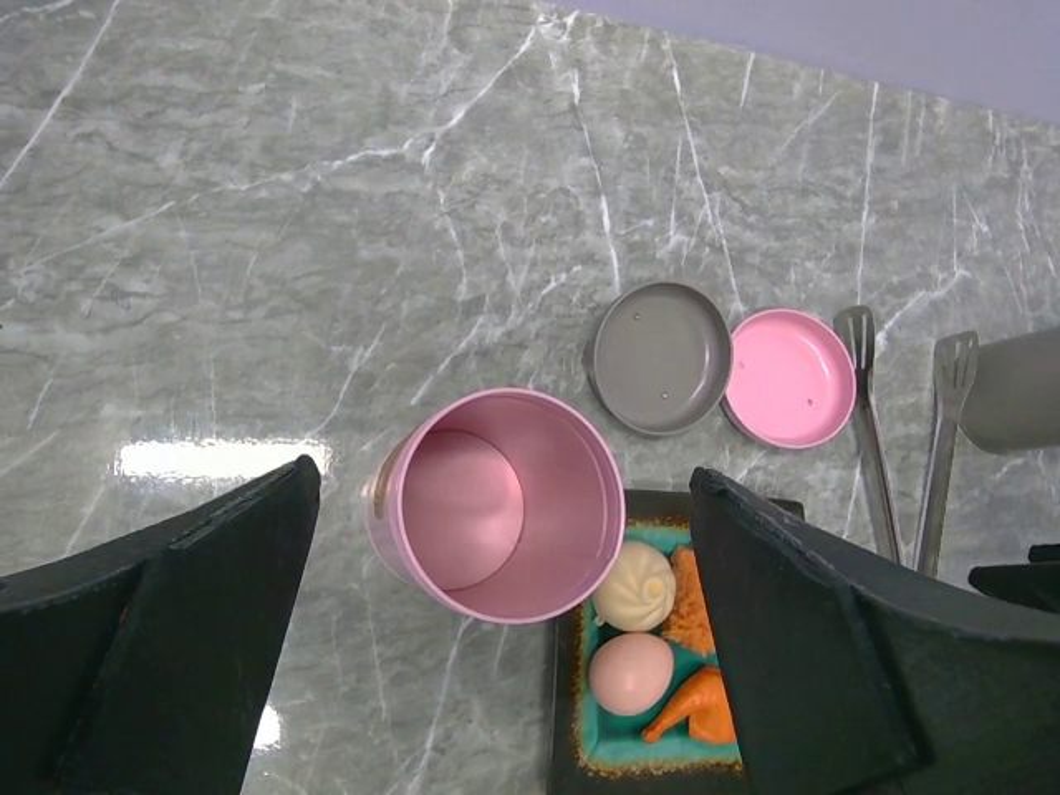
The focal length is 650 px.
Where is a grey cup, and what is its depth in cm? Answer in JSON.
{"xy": [1014, 390], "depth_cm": 54.8}
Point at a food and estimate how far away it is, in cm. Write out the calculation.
Location: (631, 676)
Endpoints: (588, 674), (671, 674)
Apparent size = 671 - 588 = 83 px
True size: about 5.4 cm
Distance from the camera = focal length * true size / apparent size = 650 * 5.4 / 83 = 42.3 cm
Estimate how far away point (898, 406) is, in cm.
57.8
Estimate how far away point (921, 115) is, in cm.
65.8
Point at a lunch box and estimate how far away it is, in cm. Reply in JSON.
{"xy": [497, 505], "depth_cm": 43.6}
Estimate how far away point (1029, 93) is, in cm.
68.0
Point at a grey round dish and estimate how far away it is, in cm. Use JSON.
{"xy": [663, 335], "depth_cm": 48.9}
